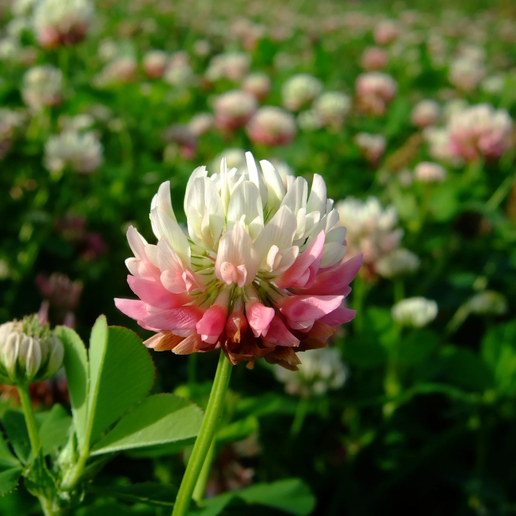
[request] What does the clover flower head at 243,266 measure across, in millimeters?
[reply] roughly 23 millimetres
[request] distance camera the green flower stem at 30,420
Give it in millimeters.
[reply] roughly 97 millimetres
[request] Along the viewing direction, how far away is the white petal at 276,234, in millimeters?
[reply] roughly 90 millimetres
